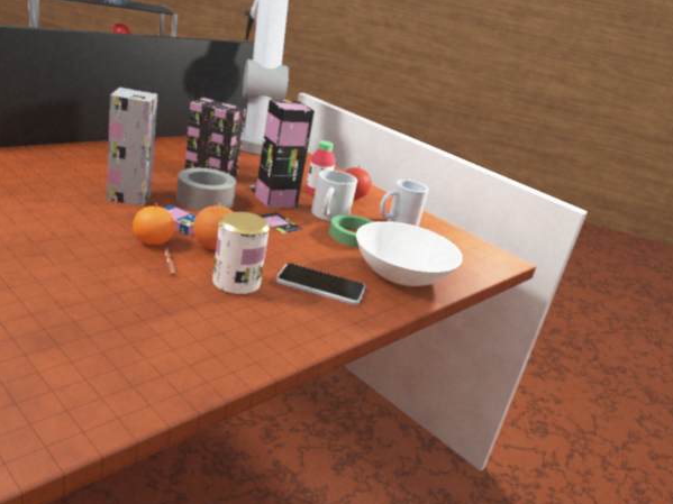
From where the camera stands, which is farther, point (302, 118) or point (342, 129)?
point (342, 129)

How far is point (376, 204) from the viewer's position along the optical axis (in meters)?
1.40

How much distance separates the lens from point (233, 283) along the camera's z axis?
919 mm

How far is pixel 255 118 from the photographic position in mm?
1539

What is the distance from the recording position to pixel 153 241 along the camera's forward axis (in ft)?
3.28

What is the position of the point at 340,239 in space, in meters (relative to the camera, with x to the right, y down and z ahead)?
(0.009, -0.024, 1.174)

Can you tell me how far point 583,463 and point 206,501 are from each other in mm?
1049

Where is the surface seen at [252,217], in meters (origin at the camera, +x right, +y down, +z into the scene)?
(-0.129, -0.053, 0.932)

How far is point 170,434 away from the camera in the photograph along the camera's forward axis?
2.192 ft

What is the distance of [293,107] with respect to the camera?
3.919ft

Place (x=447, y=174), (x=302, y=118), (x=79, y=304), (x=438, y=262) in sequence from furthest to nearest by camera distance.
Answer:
1. (x=447, y=174)
2. (x=302, y=118)
3. (x=438, y=262)
4. (x=79, y=304)

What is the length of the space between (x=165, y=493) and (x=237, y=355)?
0.73 meters

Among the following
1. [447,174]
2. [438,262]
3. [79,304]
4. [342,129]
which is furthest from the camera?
[342,129]

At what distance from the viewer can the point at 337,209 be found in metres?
1.25

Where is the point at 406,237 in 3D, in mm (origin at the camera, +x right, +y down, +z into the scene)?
(133, -28, 1166)

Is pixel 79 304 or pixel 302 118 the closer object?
pixel 79 304

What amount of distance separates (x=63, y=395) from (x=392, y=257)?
2.103 ft

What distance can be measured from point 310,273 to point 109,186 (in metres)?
0.42

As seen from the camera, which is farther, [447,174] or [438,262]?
[447,174]

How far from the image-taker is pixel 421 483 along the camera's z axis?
1531 mm

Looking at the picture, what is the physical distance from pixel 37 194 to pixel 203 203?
0.968 ft

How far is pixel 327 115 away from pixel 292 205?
0.56m

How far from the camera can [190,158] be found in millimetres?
1347
